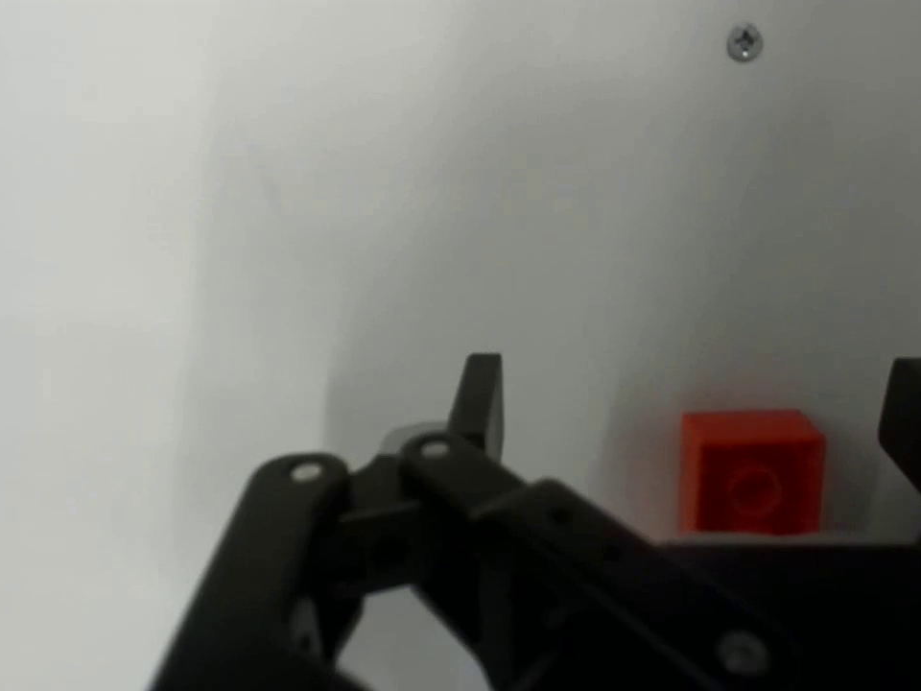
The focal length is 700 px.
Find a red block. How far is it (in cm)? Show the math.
Location: (751, 449)
Endpoints: (682, 469), (823, 473)
Size in the image = √((823 - 682)² + (473 - 469)²) = 141 px
Physical size ≈ 3.4 cm
Distance from the camera = focal length × physical size / size in the image = 700 × 3.4 / 141 = 16.9 cm
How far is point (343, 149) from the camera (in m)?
0.17
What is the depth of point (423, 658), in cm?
21.3
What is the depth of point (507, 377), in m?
0.19
